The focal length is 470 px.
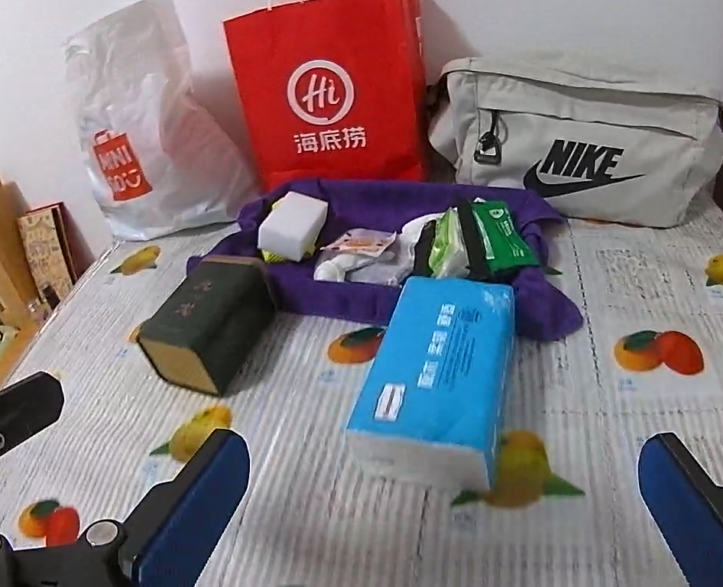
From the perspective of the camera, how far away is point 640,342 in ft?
1.146

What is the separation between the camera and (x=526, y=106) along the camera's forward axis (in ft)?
1.560

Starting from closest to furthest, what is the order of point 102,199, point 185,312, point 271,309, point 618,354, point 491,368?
point 491,368, point 618,354, point 185,312, point 271,309, point 102,199

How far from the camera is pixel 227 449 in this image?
10.5cm

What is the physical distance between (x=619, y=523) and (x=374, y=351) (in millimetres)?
245

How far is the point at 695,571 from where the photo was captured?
0.064 meters

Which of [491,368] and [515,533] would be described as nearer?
[515,533]

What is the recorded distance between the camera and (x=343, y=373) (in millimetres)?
394

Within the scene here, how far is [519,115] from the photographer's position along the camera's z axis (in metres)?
0.483

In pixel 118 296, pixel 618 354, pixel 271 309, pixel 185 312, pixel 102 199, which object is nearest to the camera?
pixel 618 354

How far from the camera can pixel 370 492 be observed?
30.0 cm

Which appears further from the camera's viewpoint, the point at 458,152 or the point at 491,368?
the point at 458,152

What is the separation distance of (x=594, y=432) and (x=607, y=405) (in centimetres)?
2.8

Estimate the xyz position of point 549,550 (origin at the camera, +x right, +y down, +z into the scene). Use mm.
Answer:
(108, 158, 238)

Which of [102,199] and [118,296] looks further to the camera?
[102,199]

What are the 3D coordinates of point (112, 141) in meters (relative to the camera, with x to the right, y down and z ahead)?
(-0.331, -0.194, 0.529)

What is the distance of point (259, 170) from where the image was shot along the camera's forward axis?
0.642m

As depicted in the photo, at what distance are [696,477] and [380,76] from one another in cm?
54.1

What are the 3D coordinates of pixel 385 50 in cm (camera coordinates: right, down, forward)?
(1.9, -28.5, 50.1)

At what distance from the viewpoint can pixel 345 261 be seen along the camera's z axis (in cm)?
47.3

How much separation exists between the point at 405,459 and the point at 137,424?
0.846 ft

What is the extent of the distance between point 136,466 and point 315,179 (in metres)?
0.417

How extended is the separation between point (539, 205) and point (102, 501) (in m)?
0.522
